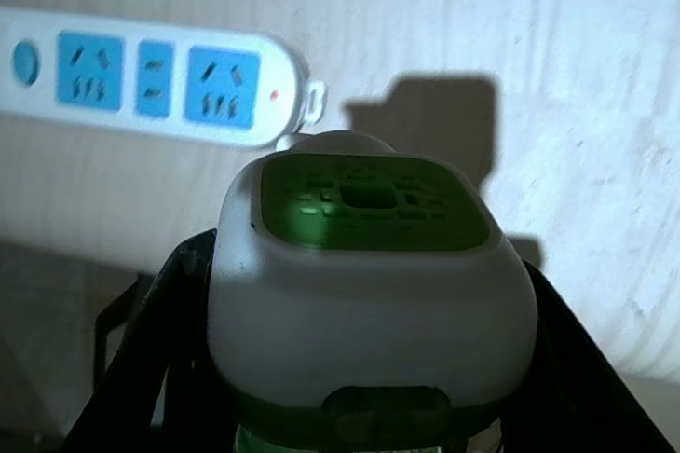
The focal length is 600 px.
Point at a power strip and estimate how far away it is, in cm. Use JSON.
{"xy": [210, 85], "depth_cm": 29.9}
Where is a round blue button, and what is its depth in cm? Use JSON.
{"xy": [24, 60], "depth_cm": 31.6}
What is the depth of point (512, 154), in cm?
29.5
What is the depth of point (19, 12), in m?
0.315
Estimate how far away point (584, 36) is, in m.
0.277
